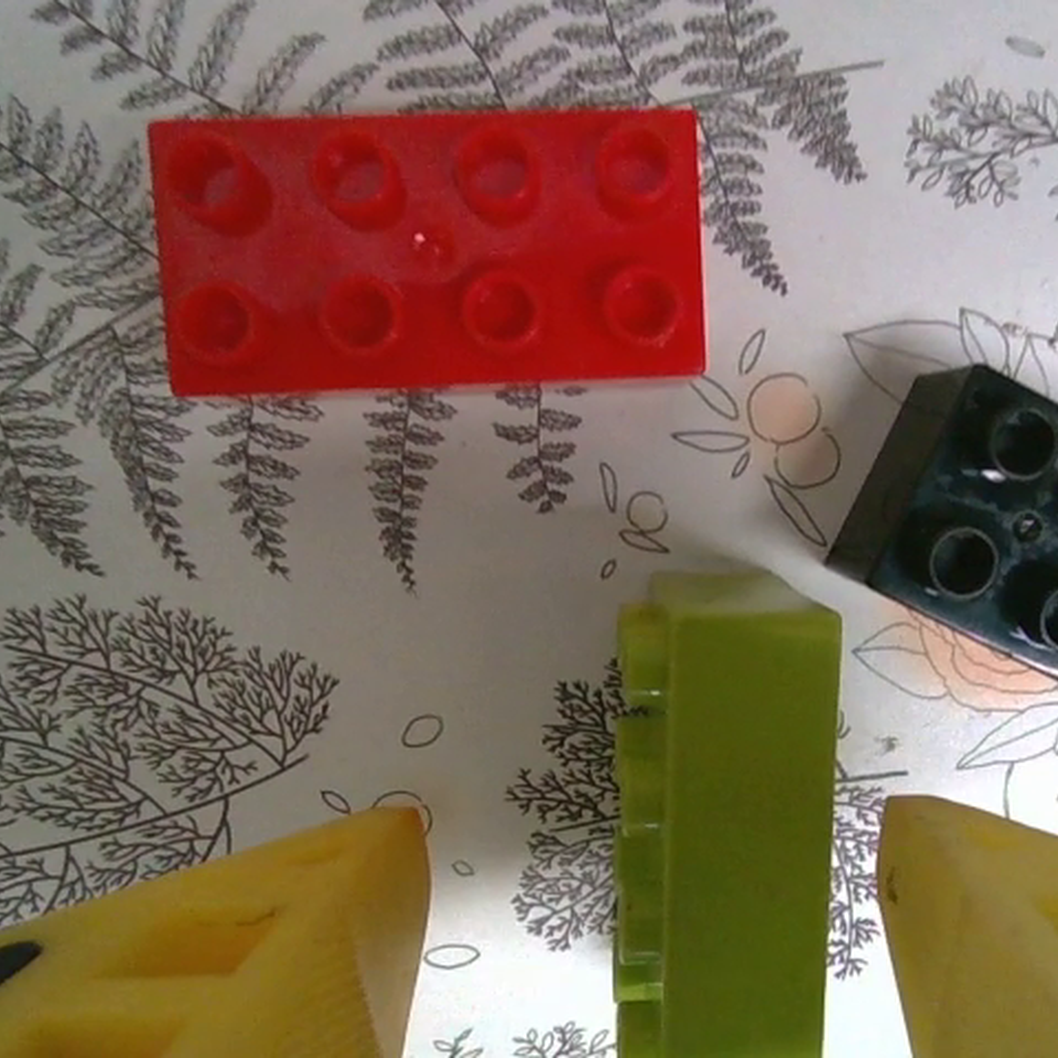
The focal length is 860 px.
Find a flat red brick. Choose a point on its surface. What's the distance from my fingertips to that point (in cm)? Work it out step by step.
Where the fingertips would meet: at (654, 844), depth ~ 9.4 cm
Flat red brick: at (424, 254), depth ~ 9.9 cm
Forward = object depth - fingertip depth = 9.9 - 9.4 = 0.5 cm
Right of the fingertips ~ -2.6 cm
Down from the fingertips ~ -6.6 cm
Straight-line distance = sqrt(forward**2 + right**2 + down**2) = sqrt(0.5**2 + (-2.6)**2 + (-6.6)**2) = 7.1 cm
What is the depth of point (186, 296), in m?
0.096
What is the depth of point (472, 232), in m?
0.099
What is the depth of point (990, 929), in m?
0.066
